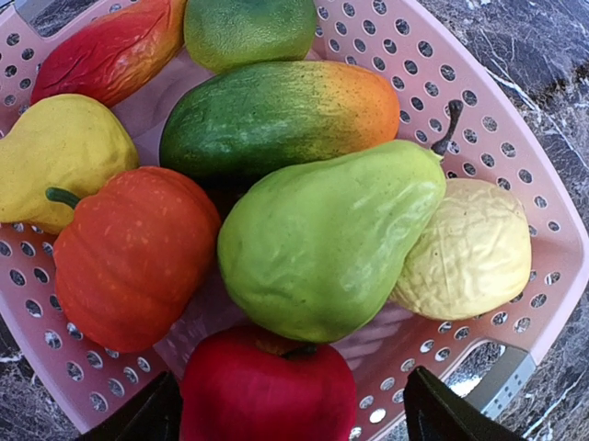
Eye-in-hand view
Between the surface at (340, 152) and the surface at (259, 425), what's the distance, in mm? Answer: 108 millimetres.
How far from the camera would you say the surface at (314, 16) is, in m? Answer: 0.145 metres.
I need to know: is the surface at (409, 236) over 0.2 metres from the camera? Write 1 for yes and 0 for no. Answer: 0
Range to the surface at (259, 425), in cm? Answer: 8.6 centimetres.
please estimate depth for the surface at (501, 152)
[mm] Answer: 117 millimetres.
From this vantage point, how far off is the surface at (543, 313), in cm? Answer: 10.1 centimetres.
